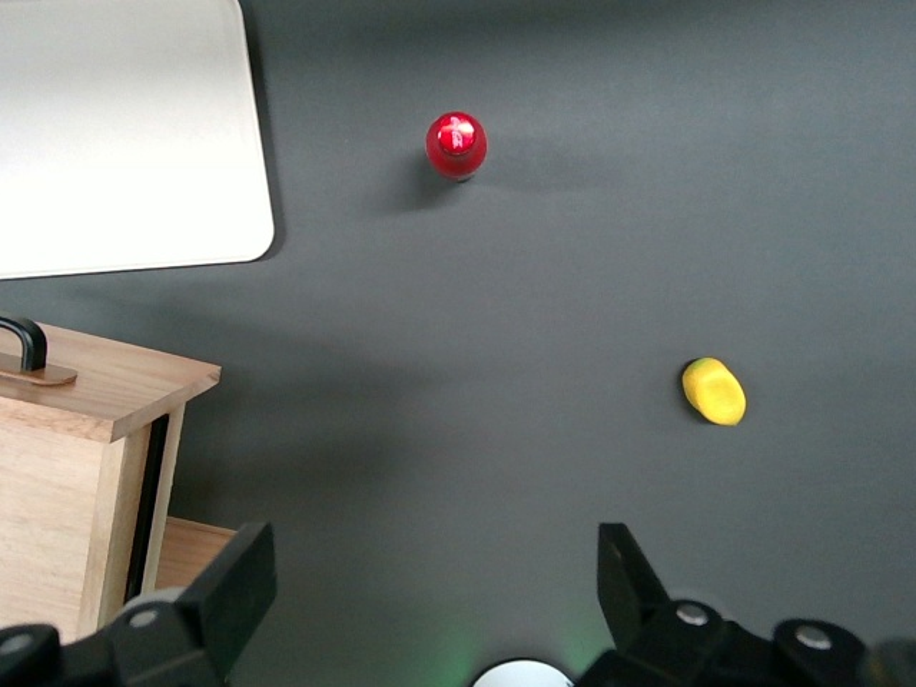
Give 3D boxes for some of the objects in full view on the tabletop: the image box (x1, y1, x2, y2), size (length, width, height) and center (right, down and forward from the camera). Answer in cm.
- red ball: [425, 112, 488, 182]; [4.7, 4.0, 19.0]; [-0.2, -16.4, 47.9] cm
- yellow lemon: [683, 358, 746, 425]; [7.4, 5.1, 4.2]; [28.2, 5.3, 60.9] cm

